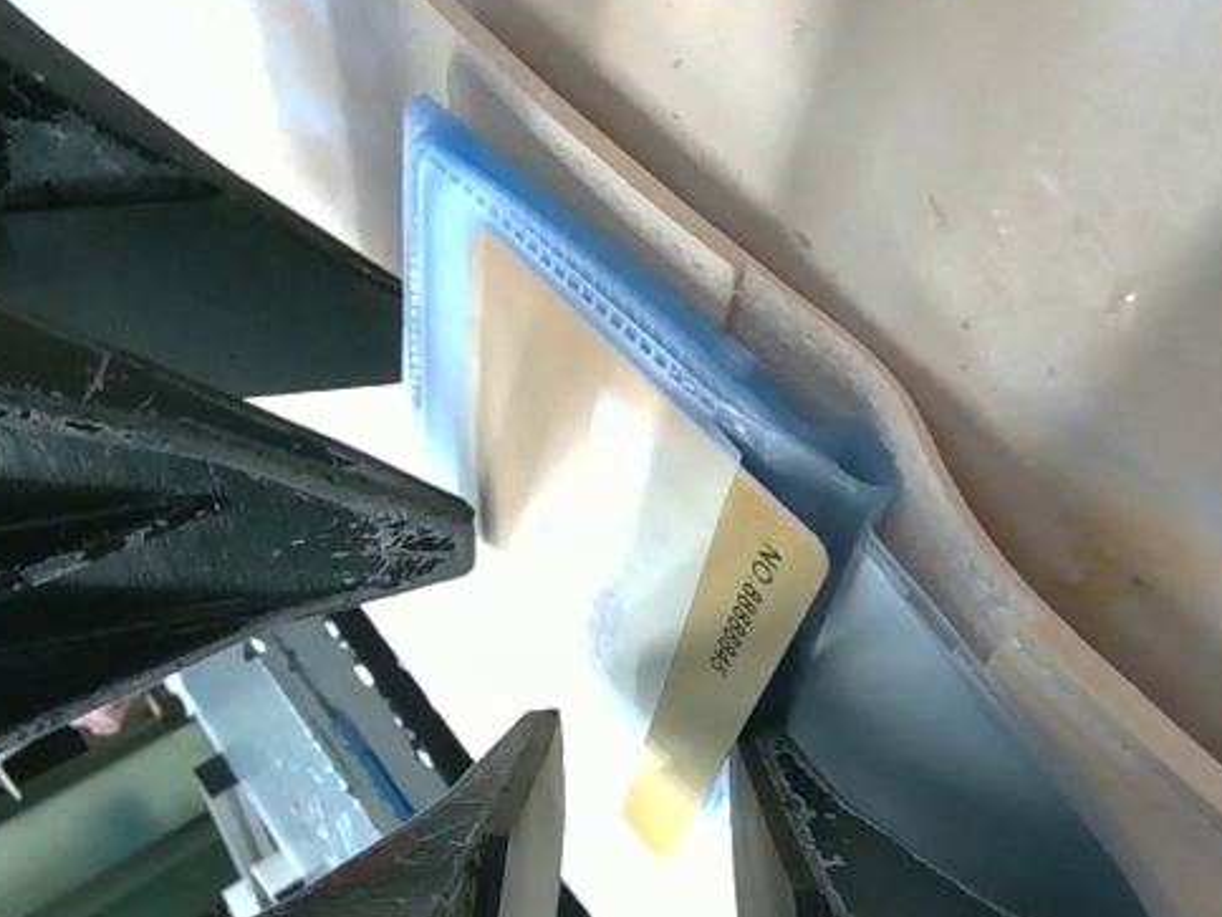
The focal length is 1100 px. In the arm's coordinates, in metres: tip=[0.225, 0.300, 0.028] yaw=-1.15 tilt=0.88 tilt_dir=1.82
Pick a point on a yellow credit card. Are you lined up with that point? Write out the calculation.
Yellow credit card: pixel (662, 562)
Going straight down, the gripper lands at: (648, 730)
Gap right in the image: about 0.002 m
Gap up in the image: about 0.032 m
Image right, in the arm's axes = (cos(yaw), sin(yaw)) = (cos(-1.15), sin(-1.15)) = (0.408, -0.913)
Image up, in the arm's axes = (-sin(yaw), cos(yaw)) = (0.913, 0.408)
Move = gap right * image right + gap up * image up = 0.002 * (0.408, -0.913) + 0.032 * (0.913, 0.408) = (0.030, 0.011) m
Goal = tip + move = (0.225, 0.300) + (0.030, 0.011) = (0.255, 0.311) m
Distance to move = sqrt(0.030^2 + 0.011^2) = 0.032 m
Lined up (within 0.02 m)? 0.032 >= 0.02, so no
